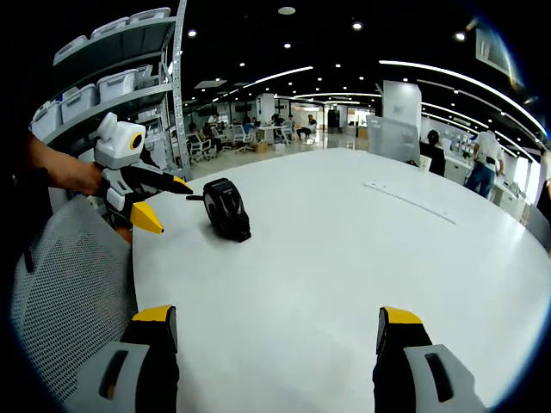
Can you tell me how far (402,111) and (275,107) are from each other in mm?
3835

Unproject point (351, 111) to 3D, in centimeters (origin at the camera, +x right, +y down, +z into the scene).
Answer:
(229.0, -338.5, 469.2)

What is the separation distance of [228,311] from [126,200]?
0.166m

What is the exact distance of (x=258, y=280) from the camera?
212 mm

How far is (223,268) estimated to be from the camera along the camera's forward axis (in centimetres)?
23.1

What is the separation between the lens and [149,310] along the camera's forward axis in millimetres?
86

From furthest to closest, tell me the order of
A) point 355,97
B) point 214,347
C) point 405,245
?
point 355,97 → point 405,245 → point 214,347

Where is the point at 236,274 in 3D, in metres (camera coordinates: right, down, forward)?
(-0.055, 0.071, 0.221)

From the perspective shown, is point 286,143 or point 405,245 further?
point 286,143

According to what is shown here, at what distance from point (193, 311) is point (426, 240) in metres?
0.379

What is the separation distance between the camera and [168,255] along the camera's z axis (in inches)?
10.03

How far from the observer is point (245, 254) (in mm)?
253

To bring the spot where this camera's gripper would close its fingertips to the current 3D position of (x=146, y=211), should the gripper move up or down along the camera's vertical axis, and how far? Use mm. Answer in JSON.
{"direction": "up", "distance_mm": 70}

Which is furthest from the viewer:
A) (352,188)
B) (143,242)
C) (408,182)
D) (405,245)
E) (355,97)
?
(355,97)

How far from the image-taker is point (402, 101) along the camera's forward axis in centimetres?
273.7

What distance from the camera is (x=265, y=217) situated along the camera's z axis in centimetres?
33.7

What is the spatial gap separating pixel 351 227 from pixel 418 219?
176mm

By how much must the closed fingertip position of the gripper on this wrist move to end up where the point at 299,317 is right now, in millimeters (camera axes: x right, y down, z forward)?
(17, 40, 41)

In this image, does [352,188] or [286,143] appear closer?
[352,188]

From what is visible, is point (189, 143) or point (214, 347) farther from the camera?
point (189, 143)

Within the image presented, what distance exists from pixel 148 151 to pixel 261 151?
3976 mm

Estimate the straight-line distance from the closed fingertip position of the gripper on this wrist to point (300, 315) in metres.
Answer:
0.060

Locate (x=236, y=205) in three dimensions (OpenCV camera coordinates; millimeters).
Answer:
(-65, -21, 273)

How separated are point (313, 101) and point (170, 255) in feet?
20.217

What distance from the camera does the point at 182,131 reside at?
0.886 m

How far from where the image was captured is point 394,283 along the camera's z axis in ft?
0.616

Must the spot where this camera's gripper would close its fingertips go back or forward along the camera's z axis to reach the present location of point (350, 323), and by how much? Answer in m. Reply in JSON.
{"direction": "forward", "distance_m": 0.028}
